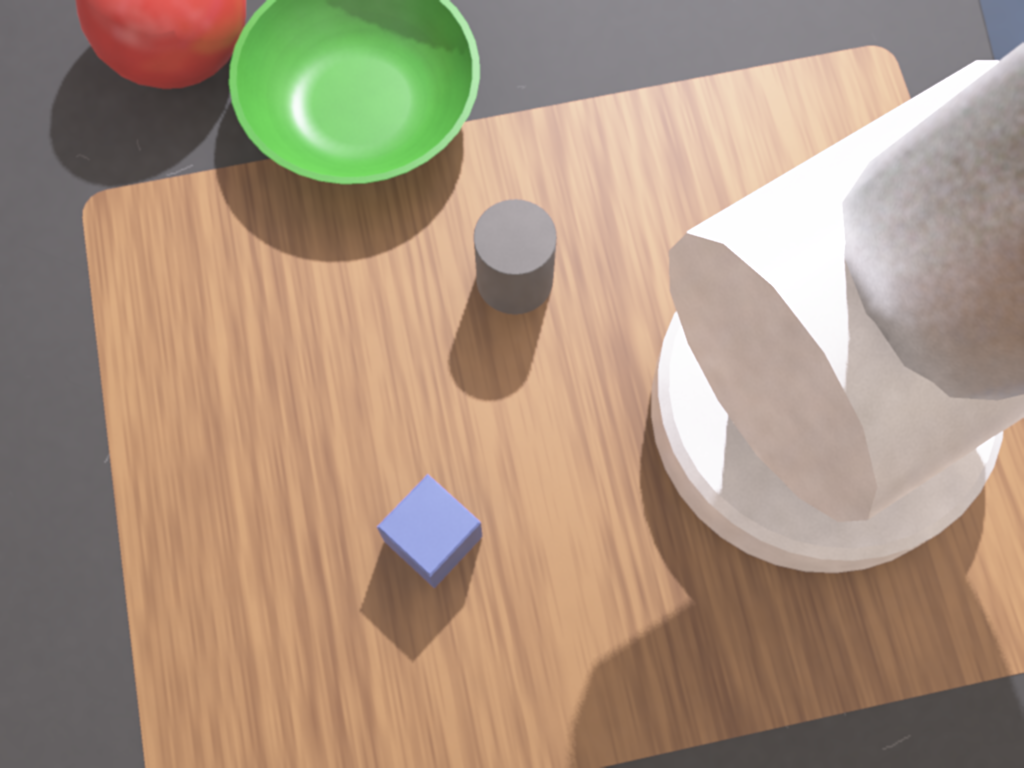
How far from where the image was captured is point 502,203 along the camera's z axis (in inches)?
19.76

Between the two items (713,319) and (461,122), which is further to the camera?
(461,122)

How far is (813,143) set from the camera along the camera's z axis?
0.559 m

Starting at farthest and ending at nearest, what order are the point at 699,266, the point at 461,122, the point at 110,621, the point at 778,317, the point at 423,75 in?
the point at 423,75 > the point at 461,122 > the point at 110,621 > the point at 699,266 > the point at 778,317

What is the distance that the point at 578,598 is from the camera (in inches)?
19.47

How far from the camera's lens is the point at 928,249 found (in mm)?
295

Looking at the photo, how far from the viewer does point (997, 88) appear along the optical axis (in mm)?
266

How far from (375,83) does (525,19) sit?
0.079 m

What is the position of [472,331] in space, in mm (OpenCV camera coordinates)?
(-17, -23, 531)

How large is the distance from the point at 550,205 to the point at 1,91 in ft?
0.854

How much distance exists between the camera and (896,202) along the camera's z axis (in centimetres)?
31.0

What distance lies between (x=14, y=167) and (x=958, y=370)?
425mm

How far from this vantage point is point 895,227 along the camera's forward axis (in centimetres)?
30.9

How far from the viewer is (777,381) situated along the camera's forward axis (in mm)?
375

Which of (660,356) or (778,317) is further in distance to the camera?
(660,356)

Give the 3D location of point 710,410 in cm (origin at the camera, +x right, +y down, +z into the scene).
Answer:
(7.8, 1.0, 48.3)

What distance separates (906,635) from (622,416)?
0.143 m

